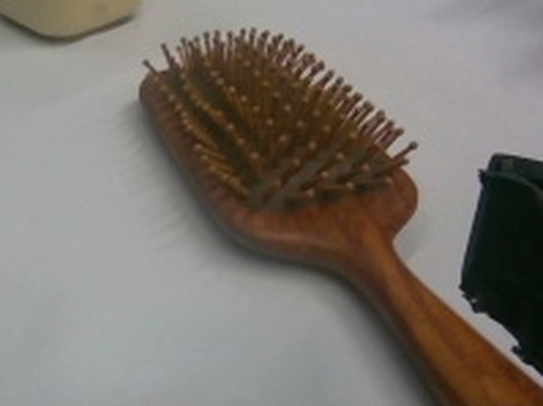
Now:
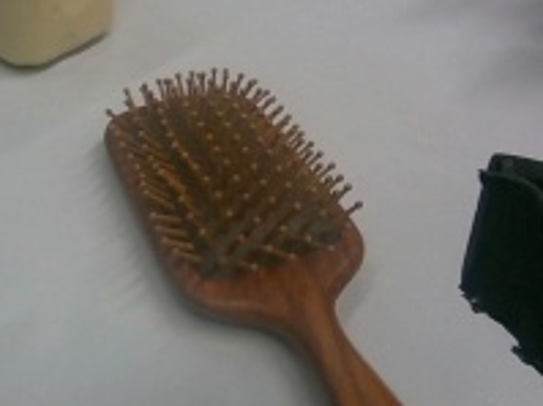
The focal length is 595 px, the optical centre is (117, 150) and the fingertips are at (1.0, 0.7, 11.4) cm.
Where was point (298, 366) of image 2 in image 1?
[354, 301]
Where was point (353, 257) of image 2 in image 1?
[408, 200]
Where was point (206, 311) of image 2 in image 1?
[254, 247]
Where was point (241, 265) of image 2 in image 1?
[293, 197]
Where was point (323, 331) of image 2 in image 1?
[385, 262]
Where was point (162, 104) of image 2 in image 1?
[203, 50]
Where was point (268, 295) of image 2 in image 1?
[323, 229]
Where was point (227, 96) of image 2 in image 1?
[270, 45]
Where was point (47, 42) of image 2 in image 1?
[79, 12]
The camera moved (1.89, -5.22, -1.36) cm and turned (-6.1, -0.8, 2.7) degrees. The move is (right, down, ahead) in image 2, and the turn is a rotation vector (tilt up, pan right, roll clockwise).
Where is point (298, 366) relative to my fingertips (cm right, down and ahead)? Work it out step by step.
Match in image 1: (354, 301)
Lens distortion: small
Without the rotation = (354, 301) rotated by (6.1, 0.8, -2.7) degrees = (364, 225)
Shift in y = 225 - 366 = -141 px
Pixels from centre = 225 - 150 = 75 px
Depth = (focal length × move down - pixels from centre × move ahead) / shift = (595 × (-5.22) - 75 × (-1.36)) / (-141) = (-3105.9 - (-102)) / (-141) = -3003.9 / (-141) = 21.3 cm
Right of the camera = (x - centre x) × depth / focal length = (298 - 117) × 21.3 / 595 = 6.5 cm
Down from the camera = (y - centre y) × depth / focal length = (366 - 150) × 21.3 / 595 = 7.7 cm
Offset = (right, down, depth) - fingertips = (6.5, 7.7, 21.3) - (1.0, 0.7, 11.4) = (5.5, 7.0, 9.9) cm
Would closing now pinch that exact spot? no
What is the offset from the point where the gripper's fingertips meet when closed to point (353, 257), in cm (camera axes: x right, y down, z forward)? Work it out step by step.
Match in image 1: (408, 200)
Lens distortion: small
Without the rotation = (408, 200) rotated by (6.1, 0.8, -2.7) degrees = (418, 123)
Shift in y = 123 - 257 = -134 px
Pixels from centre = 123 - 150 = -27 px
Depth = (focal length × move down - pixels from centre × move ahead) / shift = (595 × (-5.22) - (-27) × (-1.36)) / (-134) = (-3105.9 - 36.72) / (-134) = -3142.62 / (-134) = 23.5 cm
Right of the camera = (x - centre x) × depth / focal length = (353 - 117) × 23.5 / 595 = 9.3 cm
Down from the camera = (y - centre y) × depth / focal length = (257 - 150) × 23.5 / 595 = 4.2 cm
Offset = (right, down, depth) - fingertips = (9.3, 4.2, 23.5) - (1.0, 0.7, 11.4) = (8.3, 3.5, 12.1) cm
Would closing now pinch that exact spot? no
